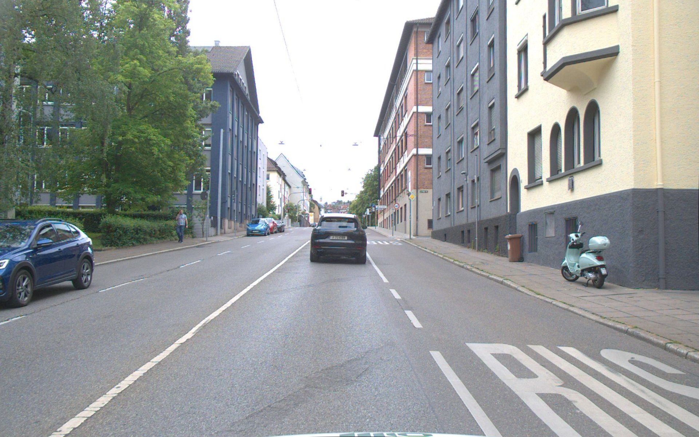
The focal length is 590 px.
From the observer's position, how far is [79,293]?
1242 cm

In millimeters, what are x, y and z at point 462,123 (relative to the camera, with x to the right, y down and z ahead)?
(5841, -4735, 32023)

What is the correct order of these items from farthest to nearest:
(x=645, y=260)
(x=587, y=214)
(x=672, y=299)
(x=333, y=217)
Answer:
(x=333, y=217) > (x=587, y=214) > (x=645, y=260) > (x=672, y=299)

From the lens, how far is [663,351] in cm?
740

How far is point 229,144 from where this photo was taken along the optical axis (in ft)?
176

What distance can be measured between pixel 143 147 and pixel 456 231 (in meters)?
18.2

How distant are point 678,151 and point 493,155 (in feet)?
38.7

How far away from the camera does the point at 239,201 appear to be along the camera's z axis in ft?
195

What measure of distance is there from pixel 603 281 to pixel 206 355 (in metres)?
9.75

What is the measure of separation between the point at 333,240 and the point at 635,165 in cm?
955

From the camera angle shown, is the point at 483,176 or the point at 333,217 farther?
the point at 483,176

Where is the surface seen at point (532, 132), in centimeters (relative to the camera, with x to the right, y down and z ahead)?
(610, -272, 2019)

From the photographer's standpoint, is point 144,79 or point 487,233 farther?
point 144,79

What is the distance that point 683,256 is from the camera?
12.9 m

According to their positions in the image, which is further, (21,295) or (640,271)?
(640,271)

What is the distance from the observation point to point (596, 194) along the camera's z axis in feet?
49.7

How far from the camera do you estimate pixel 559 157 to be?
18331 millimetres

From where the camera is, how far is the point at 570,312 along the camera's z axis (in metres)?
10.6

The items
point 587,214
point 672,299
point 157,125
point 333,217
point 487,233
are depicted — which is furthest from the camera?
point 157,125

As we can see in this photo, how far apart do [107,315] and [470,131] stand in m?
23.5

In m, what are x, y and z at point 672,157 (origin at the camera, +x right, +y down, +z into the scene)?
(7.10, -1.21, 13.13)

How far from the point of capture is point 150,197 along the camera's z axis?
32.0 metres

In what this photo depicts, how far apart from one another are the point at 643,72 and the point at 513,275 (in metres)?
5.90
